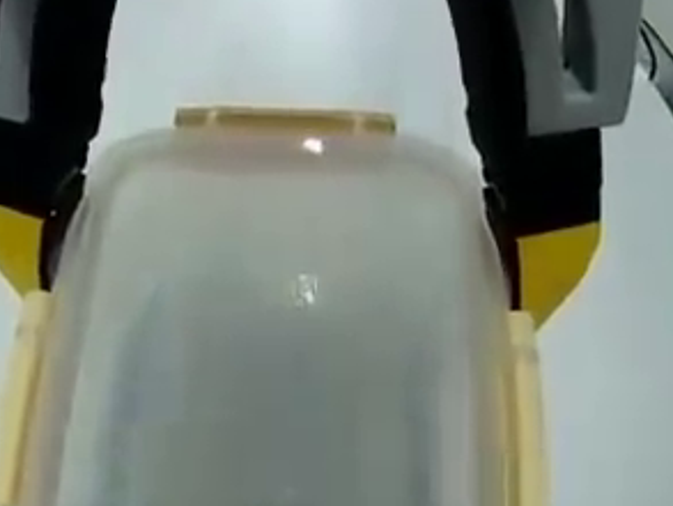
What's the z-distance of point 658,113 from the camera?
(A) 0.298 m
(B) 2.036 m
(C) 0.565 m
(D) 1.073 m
(A)
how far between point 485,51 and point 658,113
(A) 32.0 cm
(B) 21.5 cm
(A)
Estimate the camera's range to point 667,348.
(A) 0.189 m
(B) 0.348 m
(A)
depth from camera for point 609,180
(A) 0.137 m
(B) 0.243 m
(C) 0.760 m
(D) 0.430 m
(B)
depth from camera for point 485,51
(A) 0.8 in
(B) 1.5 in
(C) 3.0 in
(C)
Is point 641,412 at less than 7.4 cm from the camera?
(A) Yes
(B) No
(B)
